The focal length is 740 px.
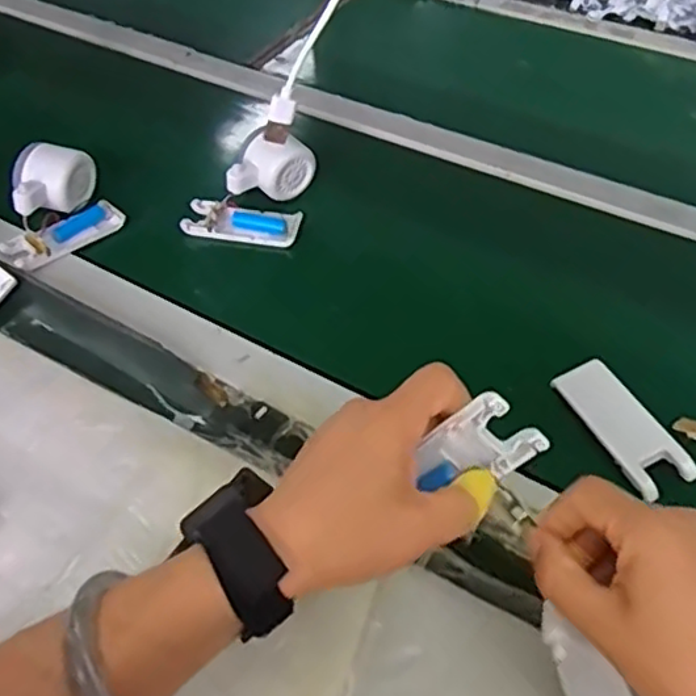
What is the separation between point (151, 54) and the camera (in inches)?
33.43

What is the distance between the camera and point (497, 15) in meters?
0.942

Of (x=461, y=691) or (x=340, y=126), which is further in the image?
(x=340, y=126)

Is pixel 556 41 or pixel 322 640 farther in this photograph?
pixel 556 41

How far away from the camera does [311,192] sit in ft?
2.460

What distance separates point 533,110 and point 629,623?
2.046 ft

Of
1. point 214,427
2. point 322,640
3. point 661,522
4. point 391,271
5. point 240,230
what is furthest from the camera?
point 391,271

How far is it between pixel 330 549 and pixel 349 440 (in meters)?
0.046

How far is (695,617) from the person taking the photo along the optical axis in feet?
1.096

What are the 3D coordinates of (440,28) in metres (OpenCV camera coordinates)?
(0.123, -0.420, 0.918)

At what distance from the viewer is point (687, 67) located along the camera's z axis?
2.831 feet

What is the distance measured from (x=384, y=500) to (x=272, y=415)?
0.204 meters

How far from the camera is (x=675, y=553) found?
339 millimetres

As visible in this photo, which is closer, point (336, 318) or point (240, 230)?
point (240, 230)

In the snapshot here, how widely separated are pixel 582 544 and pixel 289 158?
409mm

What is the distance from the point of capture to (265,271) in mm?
778

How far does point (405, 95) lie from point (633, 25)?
33.9 cm

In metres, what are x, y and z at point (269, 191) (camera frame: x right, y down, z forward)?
(-0.072, -0.145, 0.659)

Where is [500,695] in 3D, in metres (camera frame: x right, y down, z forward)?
(0.085, 0.189, 0.462)

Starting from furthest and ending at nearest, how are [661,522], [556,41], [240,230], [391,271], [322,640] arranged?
[556,41], [391,271], [240,230], [322,640], [661,522]

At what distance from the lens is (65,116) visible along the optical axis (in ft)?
2.629

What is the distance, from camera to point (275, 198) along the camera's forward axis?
0.669 metres
